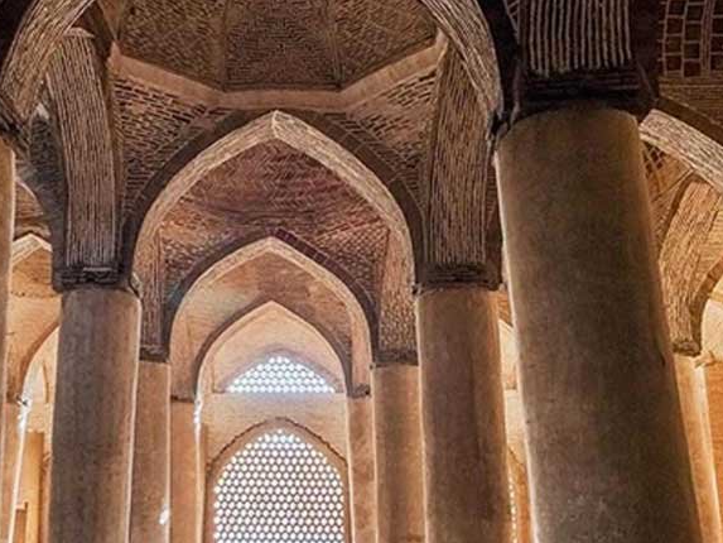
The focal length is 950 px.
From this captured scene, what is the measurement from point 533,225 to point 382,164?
4.40 meters

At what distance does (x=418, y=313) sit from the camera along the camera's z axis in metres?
8.94

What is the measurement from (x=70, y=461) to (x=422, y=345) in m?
3.25

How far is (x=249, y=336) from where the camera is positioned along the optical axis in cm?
2010

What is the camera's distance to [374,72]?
9.38m

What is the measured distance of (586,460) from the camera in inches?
189

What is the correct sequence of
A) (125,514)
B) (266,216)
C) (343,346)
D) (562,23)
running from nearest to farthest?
(562,23), (125,514), (266,216), (343,346)

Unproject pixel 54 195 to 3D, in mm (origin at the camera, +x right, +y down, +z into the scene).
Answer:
(-2993, -744, 8940)

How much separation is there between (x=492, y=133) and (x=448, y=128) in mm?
3296

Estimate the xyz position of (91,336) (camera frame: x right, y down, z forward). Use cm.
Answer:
(-239, 58, 820)

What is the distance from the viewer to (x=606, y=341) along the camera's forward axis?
4925mm

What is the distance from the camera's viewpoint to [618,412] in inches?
189

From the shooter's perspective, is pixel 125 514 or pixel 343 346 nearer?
pixel 125 514

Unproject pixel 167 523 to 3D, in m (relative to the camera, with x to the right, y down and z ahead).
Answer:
(-2.37, 3.07, 11.45)

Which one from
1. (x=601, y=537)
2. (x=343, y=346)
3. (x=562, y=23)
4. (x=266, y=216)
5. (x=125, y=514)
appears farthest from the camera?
(x=343, y=346)

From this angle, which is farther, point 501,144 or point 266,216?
point 266,216

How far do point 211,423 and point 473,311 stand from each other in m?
12.5

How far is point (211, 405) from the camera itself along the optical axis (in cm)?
2021

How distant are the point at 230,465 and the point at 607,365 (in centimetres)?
1614

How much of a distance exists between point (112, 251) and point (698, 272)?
6791mm

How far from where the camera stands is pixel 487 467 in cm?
815

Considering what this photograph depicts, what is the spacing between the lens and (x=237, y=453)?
20.2m

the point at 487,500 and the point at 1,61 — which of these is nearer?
the point at 1,61
